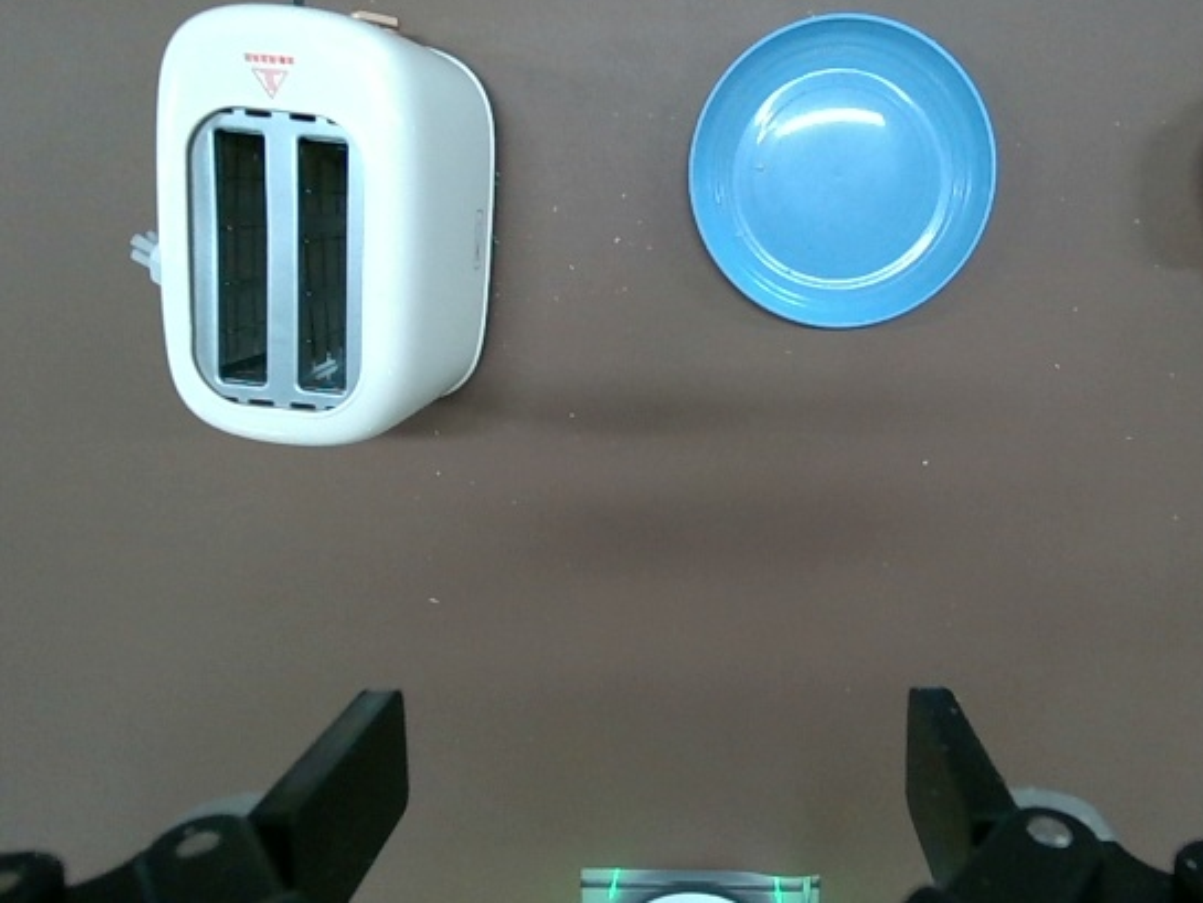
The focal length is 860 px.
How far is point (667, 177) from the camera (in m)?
0.575
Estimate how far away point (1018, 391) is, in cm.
60.6
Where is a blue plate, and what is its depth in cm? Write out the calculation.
Position in the image: (844, 171)
Endpoints: (843, 14), (843, 327)
Size in the image = 327 − 14 = 313 px
True size ≈ 19.8 cm
Depth = focal length × true size ÷ size in the image = 860 × 19.8 ÷ 313 = 54.4 cm
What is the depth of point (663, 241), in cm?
58.4
